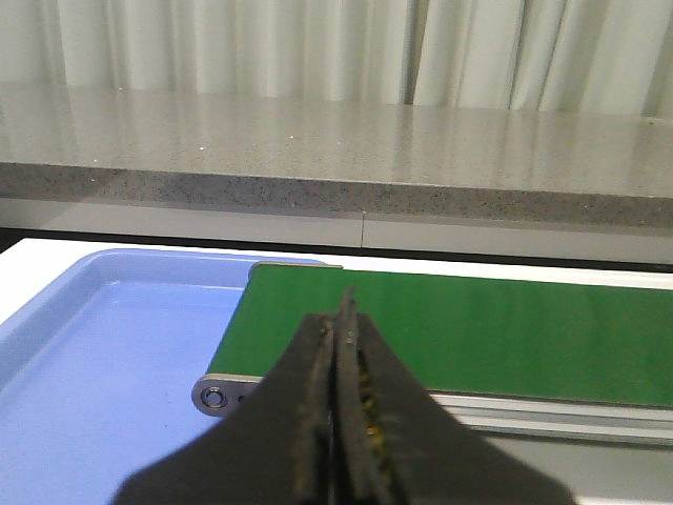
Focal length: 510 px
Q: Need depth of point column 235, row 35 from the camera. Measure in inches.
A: 44.9 inches
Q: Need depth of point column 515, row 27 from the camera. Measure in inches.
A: 43.0 inches
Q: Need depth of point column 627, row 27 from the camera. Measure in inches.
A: 43.2 inches
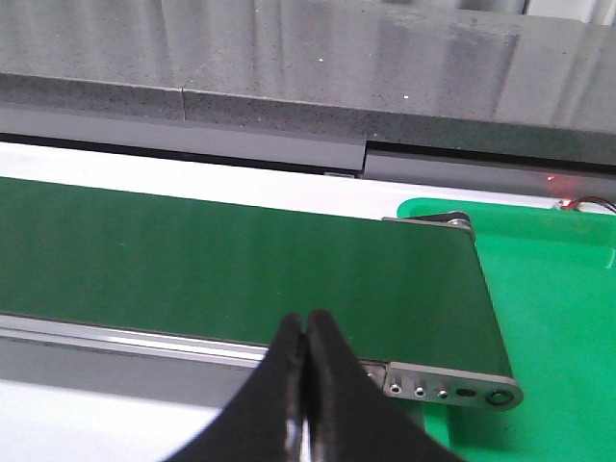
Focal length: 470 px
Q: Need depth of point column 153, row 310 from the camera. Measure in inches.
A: 12.3 inches
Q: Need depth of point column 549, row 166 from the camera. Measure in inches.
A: 22.5 inches
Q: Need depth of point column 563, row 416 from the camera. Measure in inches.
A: 13.5 inches
